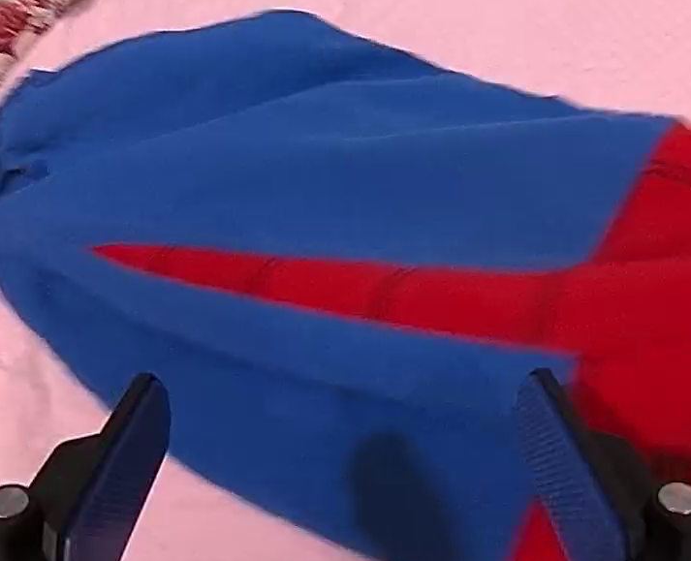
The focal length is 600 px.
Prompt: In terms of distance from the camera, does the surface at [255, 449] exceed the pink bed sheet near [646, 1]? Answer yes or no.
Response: no

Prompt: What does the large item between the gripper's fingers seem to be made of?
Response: It seems to be made of soft fabric.

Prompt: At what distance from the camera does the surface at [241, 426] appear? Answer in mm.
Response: 188 mm

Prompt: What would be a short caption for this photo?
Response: Gripper above a blue and red garment

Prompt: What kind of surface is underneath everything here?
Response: It is a pink surface that looks like a cloth or bed sheet.

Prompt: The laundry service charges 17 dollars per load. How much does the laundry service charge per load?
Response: It charges 17 dollars per load.

